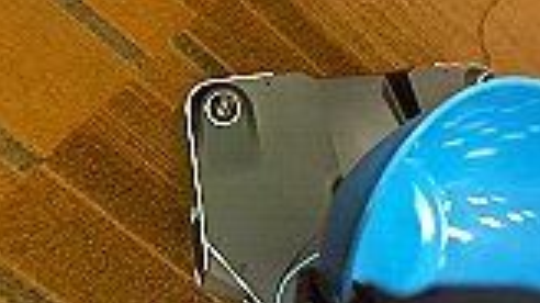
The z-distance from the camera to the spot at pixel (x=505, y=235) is 17.2 centimeters.
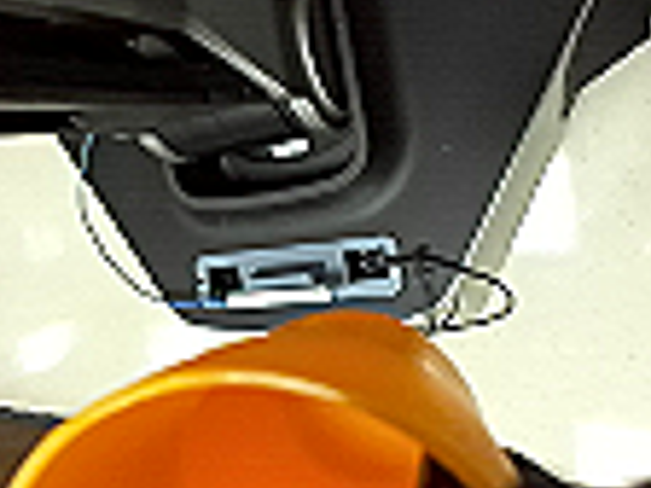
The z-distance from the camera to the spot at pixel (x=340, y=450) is 17.9 centimeters.
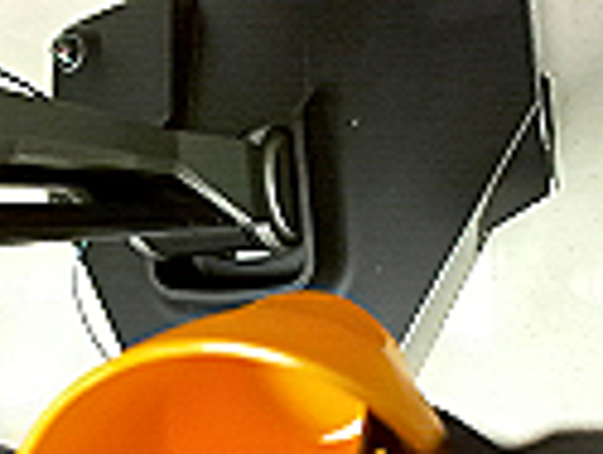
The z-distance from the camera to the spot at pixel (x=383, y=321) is 42.0 centimeters.
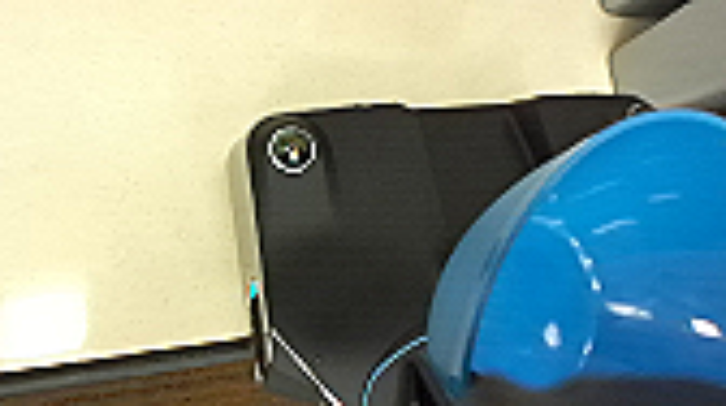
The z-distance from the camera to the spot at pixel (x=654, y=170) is 15.6 centimeters.
